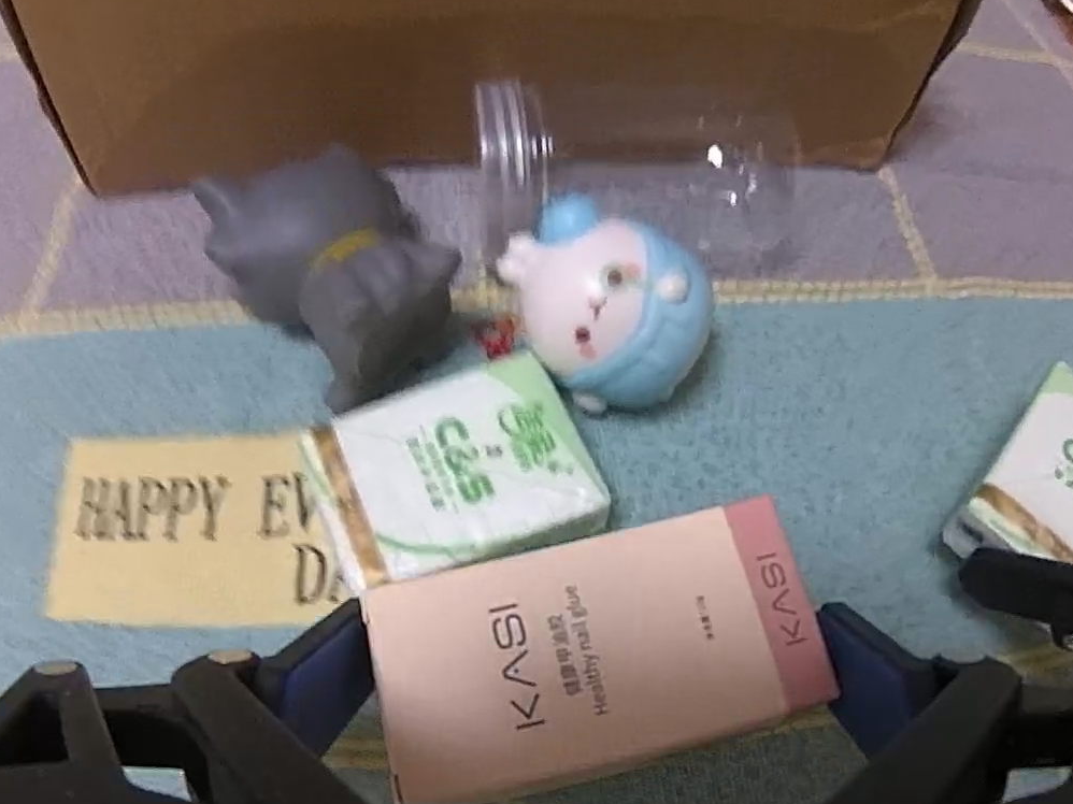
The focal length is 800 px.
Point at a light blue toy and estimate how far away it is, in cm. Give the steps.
Pixel: (616, 310)
Edge pixels: (538, 229), (683, 379)
Size in pixels = √((683 - 538)² + (379 - 229)²) = 209 px
Actual size ≈ 5.1 cm
Depth = focal length · actual size / size in pixels = 800 · 5.1 / 209 = 19.5 cm
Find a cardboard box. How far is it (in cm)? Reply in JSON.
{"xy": [210, 4], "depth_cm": 17.3}
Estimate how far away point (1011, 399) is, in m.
0.235
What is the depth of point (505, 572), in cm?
13.5
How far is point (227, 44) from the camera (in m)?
0.186
